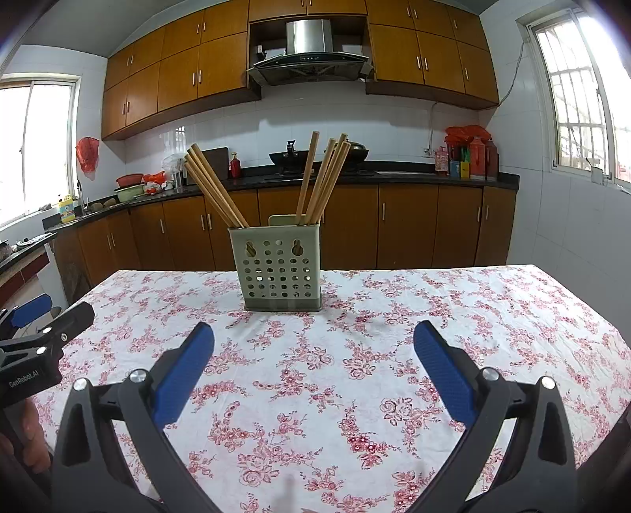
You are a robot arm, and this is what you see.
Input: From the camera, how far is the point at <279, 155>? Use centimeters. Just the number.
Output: 153.2
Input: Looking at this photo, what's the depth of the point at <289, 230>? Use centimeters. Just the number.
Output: 33.2
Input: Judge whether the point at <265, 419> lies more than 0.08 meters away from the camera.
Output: yes
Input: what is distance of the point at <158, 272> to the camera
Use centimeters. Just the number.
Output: 53.5
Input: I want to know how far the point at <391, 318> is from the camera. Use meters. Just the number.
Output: 0.356
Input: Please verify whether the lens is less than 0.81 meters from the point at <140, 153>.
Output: no
